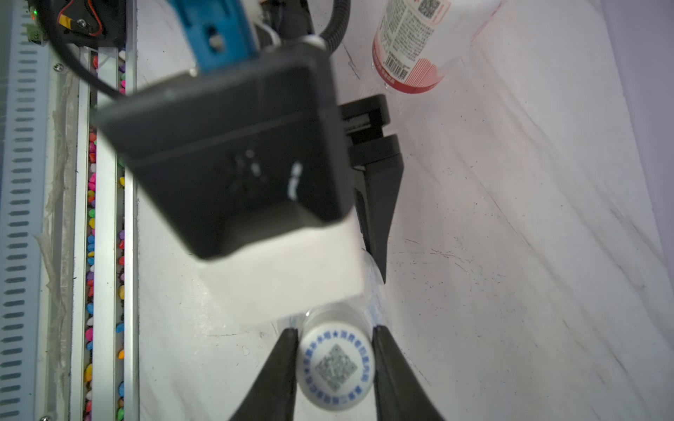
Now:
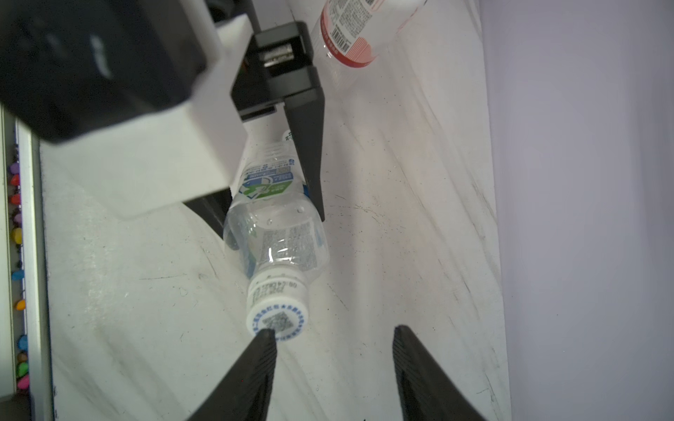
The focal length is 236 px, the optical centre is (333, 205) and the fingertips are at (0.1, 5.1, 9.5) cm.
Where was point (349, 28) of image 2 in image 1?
[405, 52]
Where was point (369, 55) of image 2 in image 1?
[435, 76]
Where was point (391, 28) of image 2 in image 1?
[462, 38]
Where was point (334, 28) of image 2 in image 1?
[388, 56]
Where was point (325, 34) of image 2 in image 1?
[379, 65]
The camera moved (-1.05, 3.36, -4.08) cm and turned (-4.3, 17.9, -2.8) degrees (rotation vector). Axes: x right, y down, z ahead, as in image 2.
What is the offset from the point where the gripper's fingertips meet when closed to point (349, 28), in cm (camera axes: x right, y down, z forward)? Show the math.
Same point in image 1: (405, 52)
Lens distortion: small
With the camera's turn undone = (405, 52) rotated by (4.3, -17.9, 2.8) degrees = (339, 36)
Disparity in x = 339 − 349 = -10 px
Pixels from centre = 339 − 333 = 6 px
Depth = (focal length × move right − pixels from centre × move ahead) ÷ disparity = (236 × (-1.05) − 6 × (-4.08)) ÷ (-10) = (-247.8 − (-24.48)) ÷ (-10) = -223.32 ÷ (-10) = 22.3 cm
Right of the camera ≈ 1.5 cm
Down from the camera ≈ -15.5 cm
From the fingertips = (right, down, depth) − fingertips = (1.5, -15.5, 22.3) − (0.1, 5.1, 9.5) = (1.4, -20.6, 12.8) cm
Between the fingers? no
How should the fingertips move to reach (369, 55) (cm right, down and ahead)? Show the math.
Same point in image 1: (435, 76)
Lens distortion: small, but non-square pixels can throw off triangulation
Estimated depth ≈ 25.0 cm
Right of the camera ≈ 3.8 cm
Down from the camera ≈ -14.8 cm
From the fingertips = (right, down, depth) − fingertips = (3.8, -14.8, 25.0) − (0.1, 5.1, 9.5) = (3.7, -19.9, 15.5) cm
Between the fingers? no
